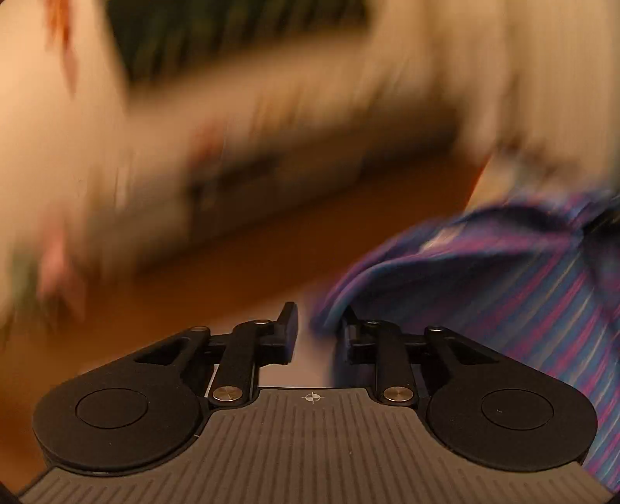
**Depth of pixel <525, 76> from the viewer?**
I'd say 1.201 m.

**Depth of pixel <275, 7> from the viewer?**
I'd say 1.069 m.

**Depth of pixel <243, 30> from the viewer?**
I'd say 1.109 m.

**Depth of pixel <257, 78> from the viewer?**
I'd say 1.319 m.

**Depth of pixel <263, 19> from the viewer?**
I'd say 1.101 m.

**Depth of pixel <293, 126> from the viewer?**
I'd say 1.318 m.

